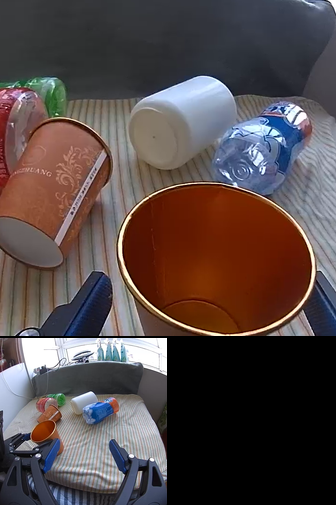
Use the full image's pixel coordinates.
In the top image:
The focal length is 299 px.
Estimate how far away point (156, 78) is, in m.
0.443
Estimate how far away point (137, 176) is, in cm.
26.4
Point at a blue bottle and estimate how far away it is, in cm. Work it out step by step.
Pixel: (260, 160)
Edge pixels: (231, 127), (293, 163)
Size in the image = sqrt((293 - 231)^2 + (163 - 127)^2) = 72 px
Real size: about 6.0 cm
Depth = focal length * real size / size in the image = 299 * 6.0 / 72 = 24.9 cm
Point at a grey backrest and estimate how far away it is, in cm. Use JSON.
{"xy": [116, 34], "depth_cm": 38.0}
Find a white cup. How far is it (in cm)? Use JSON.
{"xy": [181, 128], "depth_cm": 24.2}
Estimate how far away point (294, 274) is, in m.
0.110
